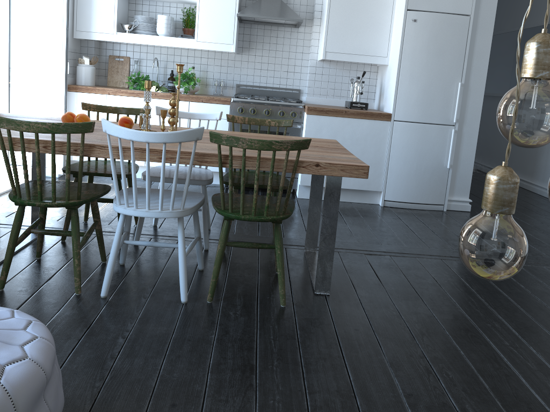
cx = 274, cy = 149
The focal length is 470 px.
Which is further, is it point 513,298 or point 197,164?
point 513,298

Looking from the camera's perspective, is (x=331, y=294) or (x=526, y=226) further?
(x=526, y=226)

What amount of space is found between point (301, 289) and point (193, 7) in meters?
3.48

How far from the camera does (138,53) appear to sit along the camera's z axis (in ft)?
16.5

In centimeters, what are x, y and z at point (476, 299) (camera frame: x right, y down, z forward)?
(109, 81, 256)

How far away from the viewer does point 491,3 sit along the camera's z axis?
4.29m

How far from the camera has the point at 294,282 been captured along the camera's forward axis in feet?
8.45

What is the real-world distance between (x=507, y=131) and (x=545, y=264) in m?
3.20

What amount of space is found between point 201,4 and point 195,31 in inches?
10.3

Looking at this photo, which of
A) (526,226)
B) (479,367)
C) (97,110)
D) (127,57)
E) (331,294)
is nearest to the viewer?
(479,367)

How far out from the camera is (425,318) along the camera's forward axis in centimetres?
229

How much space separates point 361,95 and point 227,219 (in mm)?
3108

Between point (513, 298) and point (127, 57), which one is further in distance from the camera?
point (127, 57)

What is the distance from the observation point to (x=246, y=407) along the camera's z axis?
156cm

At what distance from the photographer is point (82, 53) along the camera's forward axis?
4.87 metres

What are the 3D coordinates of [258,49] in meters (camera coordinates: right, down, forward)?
(-0.17, -1.07, 5.05)

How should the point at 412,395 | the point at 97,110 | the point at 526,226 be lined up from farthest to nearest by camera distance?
1. the point at 526,226
2. the point at 97,110
3. the point at 412,395

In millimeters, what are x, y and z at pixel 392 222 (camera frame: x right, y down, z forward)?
(977, 606, 3938)

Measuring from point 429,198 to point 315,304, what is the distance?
2.47m

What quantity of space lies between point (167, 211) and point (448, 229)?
259cm

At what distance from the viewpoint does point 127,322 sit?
202cm

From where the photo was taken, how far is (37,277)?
237 centimetres

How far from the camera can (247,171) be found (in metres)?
3.26
